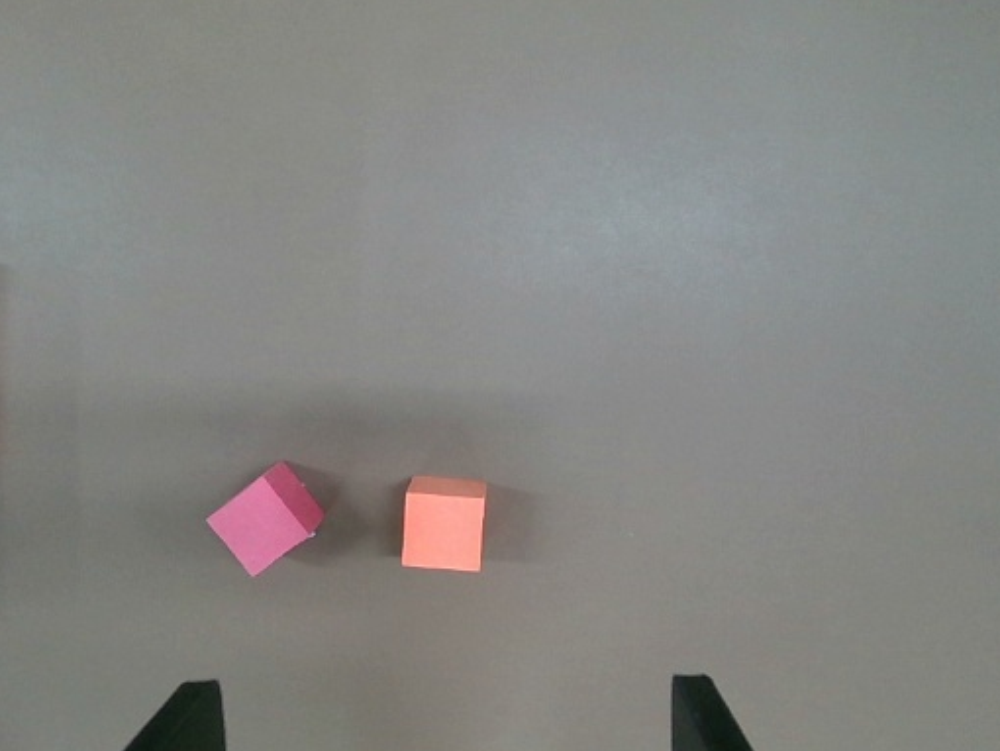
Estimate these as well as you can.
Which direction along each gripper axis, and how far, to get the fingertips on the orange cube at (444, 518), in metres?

0.028 m left, 0.070 m down, 0.420 m forward

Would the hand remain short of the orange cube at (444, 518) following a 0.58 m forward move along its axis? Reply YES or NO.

NO

